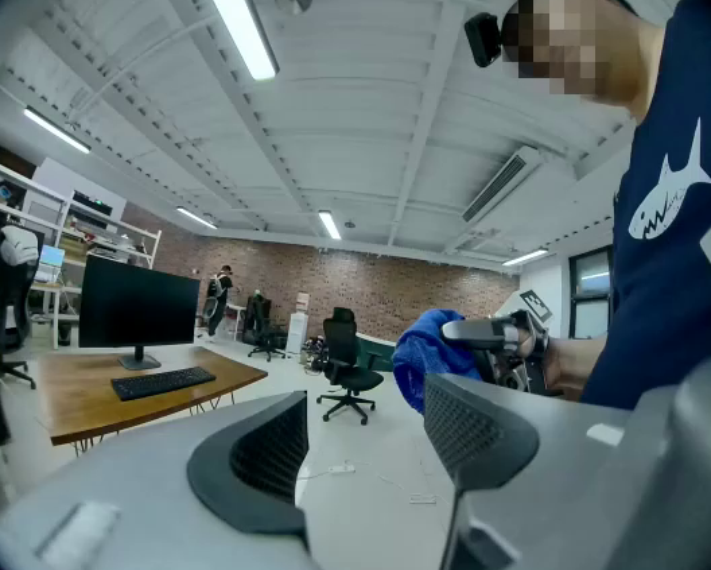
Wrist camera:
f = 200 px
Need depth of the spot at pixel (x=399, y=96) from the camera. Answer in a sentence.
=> In this image, the depth of the spot at pixel (x=399, y=96) is roughly 1.33 m.
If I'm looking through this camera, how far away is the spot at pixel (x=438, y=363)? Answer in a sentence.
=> The distance between the lens and the spot at pixel (x=438, y=363) is 0.19 m.
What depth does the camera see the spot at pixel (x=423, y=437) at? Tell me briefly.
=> The depth of the spot at pixel (x=423, y=437) is 1.68 m.
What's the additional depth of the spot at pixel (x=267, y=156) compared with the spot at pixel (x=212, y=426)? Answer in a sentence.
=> With the spot at pixel (x=212, y=426) set to zero depth, the spot at pixel (x=267, y=156) sits at 2.07 m.
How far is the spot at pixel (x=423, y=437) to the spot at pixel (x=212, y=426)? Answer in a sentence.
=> The estimated distance from the spot at pixel (x=212, y=426) to the spot at pixel (x=423, y=437) is 2.32 m.
